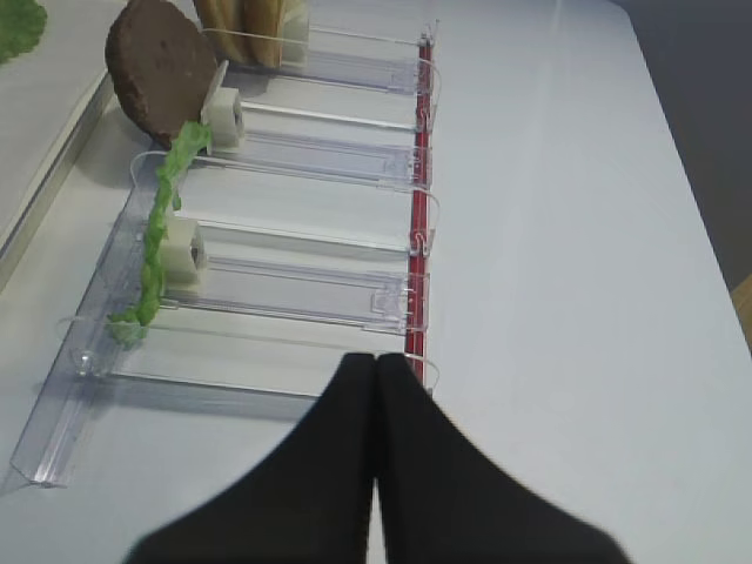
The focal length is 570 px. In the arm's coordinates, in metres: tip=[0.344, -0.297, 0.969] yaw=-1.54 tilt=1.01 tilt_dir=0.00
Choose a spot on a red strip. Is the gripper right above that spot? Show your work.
Red strip: at (414, 235)
Spot straight below the gripper: (355, 541)
Gap right in the picture ≈ 0.033 m
Gap up in the picture ≈ 0.182 m
Picture right, in the arm's axes = (cos(yaw), sin(yaw)) = (cos(-1.54), sin(-1.54)) = (0.031, -1.000)
Picture up, in the arm's axes = (-sin(yaw), cos(yaw)) = (1.000, 0.031)
Move = gap right · picture right + gap up · picture up = 0.033 · (0.031, -1.000) + 0.182 · (1.000, 0.031) = (0.183, -0.027) m
Goal = tip + move = (0.344, -0.297) + (0.183, -0.027) = (0.527, -0.324) m
Distance to move = √(0.183² + (-0.027)²) = 0.185 m
Lined up (within 0.02 m)? 0.185 ≥ 0.02, so no
